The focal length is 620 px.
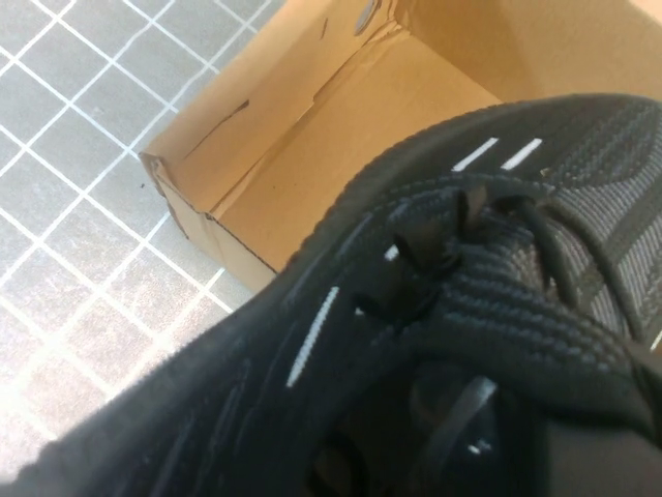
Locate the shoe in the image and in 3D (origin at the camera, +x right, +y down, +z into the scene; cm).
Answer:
[434,312], at (1.9, 1.0, 10.7)

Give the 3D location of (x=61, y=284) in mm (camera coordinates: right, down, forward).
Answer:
(-155, 17, 374)

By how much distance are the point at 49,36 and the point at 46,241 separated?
0.138 meters

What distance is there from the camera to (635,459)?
7.9 cm

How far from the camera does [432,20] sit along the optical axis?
1.301ft

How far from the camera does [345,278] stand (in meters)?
0.110

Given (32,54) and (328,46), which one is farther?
(32,54)

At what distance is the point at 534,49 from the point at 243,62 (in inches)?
7.20

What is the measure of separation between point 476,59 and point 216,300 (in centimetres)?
22.4

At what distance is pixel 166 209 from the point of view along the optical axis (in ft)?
1.271

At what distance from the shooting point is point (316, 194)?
1.282ft

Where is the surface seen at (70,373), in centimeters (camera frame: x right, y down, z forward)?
(-14.5, 6.8, 36.3)

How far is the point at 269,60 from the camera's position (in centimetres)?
28.7

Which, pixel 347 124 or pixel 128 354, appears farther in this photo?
pixel 347 124

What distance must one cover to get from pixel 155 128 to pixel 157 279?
9.8 centimetres

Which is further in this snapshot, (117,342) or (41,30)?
(41,30)

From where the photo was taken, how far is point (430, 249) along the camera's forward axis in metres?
0.112

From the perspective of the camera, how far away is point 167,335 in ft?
1.217
